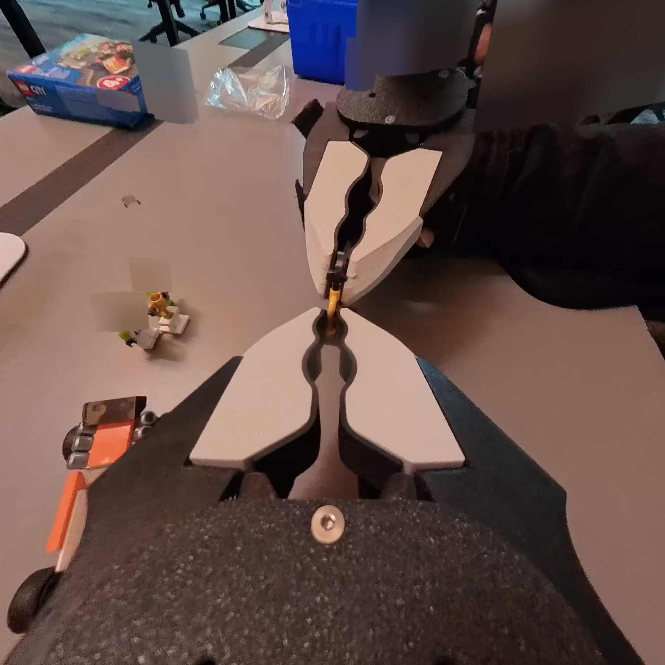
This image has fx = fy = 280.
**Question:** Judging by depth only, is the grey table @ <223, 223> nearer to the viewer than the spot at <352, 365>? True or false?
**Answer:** False

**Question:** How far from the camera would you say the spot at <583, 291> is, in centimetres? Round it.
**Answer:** Around 24cm

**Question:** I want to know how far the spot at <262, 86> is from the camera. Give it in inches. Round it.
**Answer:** Around 17in

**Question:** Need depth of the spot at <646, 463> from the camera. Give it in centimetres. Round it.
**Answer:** Around 18cm

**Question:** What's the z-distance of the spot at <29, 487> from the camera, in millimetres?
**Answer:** Around 151mm

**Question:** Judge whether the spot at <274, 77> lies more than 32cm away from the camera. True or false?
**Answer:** True

